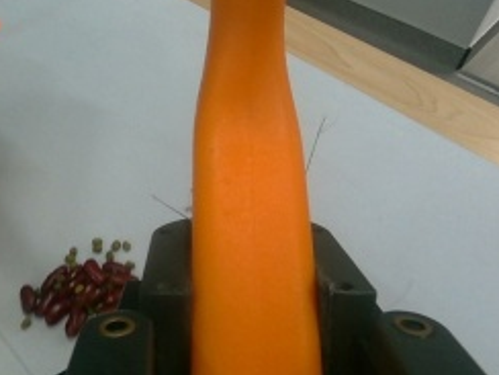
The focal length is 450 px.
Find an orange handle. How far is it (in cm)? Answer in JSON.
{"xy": [256, 357], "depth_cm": 7.5}
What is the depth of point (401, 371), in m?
0.061
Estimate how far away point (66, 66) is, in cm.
34.4
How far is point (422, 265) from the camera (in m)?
0.247
